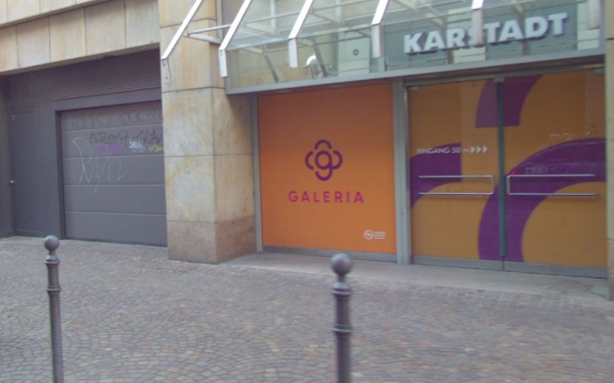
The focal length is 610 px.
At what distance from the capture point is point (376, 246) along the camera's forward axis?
27.3 ft

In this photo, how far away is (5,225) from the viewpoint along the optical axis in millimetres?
10847

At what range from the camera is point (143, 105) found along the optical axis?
9.54 metres

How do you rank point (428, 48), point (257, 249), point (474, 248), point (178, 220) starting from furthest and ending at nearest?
point (257, 249) → point (178, 220) → point (474, 248) → point (428, 48)

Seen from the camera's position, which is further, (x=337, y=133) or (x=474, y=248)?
(x=337, y=133)

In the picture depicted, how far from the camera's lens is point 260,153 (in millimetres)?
8919

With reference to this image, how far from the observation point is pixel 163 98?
8.34m

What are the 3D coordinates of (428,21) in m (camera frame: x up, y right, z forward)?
(1.68, 1.19, 6.47)

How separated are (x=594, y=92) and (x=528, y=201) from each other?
1.30 meters

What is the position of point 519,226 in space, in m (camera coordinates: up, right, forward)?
(-0.39, 2.36, 7.58)

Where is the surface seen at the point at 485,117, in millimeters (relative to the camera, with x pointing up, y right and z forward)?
(852, 2040, 7657)

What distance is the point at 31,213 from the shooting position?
10.8 meters

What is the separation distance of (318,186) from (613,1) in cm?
388

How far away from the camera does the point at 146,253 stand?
9051mm

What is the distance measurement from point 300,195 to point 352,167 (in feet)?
2.78

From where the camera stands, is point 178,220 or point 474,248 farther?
point 178,220

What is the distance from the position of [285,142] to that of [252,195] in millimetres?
885

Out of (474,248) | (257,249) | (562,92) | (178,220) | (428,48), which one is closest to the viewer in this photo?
(428,48)

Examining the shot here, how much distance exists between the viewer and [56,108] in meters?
10.3

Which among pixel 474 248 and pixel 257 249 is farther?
pixel 257 249

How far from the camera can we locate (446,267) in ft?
25.8

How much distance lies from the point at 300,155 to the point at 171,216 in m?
1.99

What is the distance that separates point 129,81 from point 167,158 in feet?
4.58
